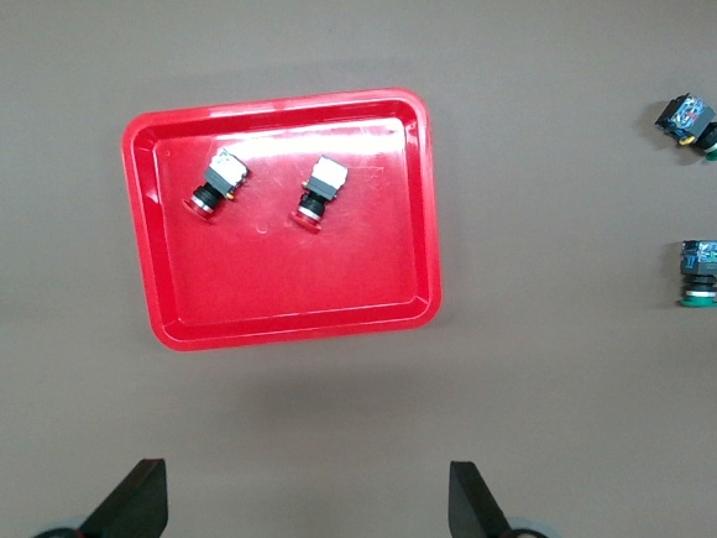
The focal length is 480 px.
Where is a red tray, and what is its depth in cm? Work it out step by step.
Pixel: (241, 277)
Edges: (136, 235), (435, 204)
Span in the image = √((435 - 136)² + (235 - 204)²) = 301 px
True span ≈ 33.0 cm
Distance from the camera = focal length · true span / span in the image = 480 · 33.0 / 301 = 52.6 cm
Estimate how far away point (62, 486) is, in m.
0.599
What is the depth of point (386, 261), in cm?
56.1
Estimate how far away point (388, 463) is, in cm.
60.3
